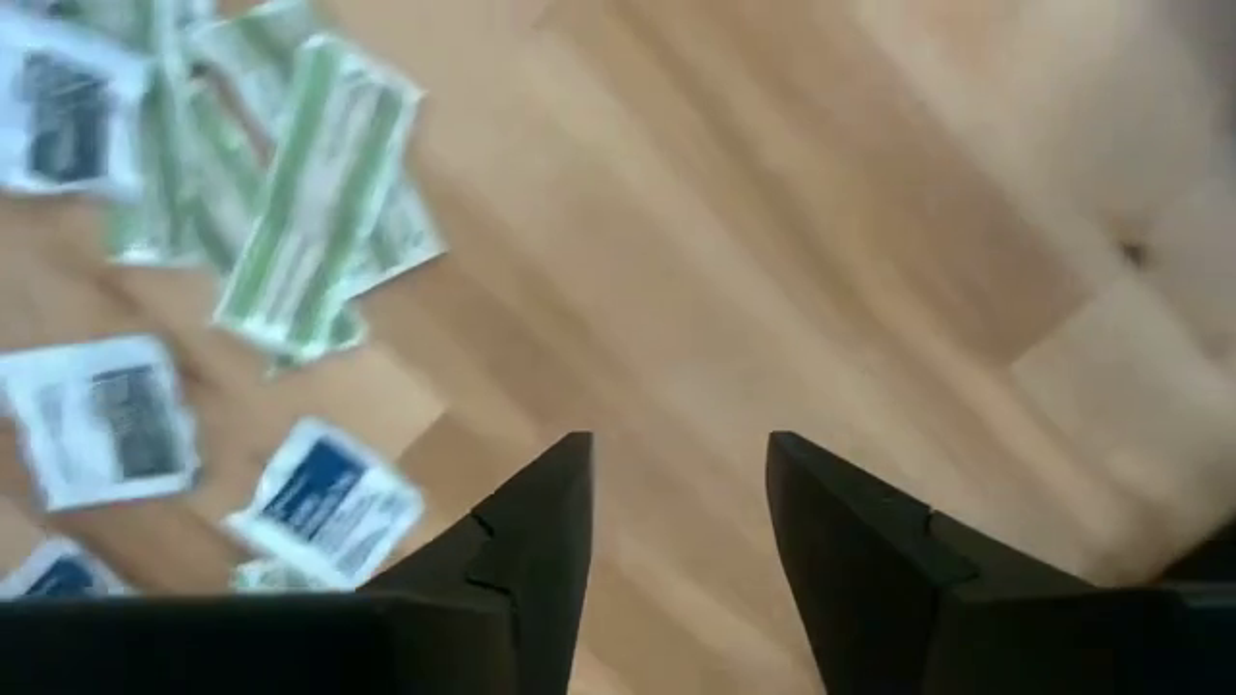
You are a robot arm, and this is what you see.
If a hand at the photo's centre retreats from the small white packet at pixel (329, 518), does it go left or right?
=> right
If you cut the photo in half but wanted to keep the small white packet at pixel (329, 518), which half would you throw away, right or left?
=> right
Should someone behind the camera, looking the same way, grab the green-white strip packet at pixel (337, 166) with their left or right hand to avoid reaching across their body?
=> left
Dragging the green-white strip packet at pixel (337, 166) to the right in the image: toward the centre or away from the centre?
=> toward the centre
